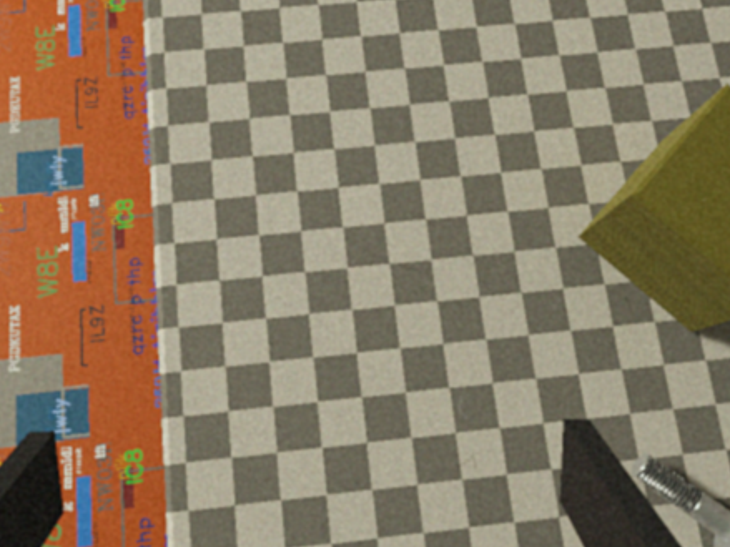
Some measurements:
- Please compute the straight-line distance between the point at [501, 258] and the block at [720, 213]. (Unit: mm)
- approx. 65 mm
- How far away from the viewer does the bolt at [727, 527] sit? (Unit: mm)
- approx. 215 mm
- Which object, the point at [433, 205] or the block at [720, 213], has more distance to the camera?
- the point at [433, 205]
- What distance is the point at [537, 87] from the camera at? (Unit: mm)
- approx. 253 mm
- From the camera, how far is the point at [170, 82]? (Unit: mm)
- approx. 246 mm
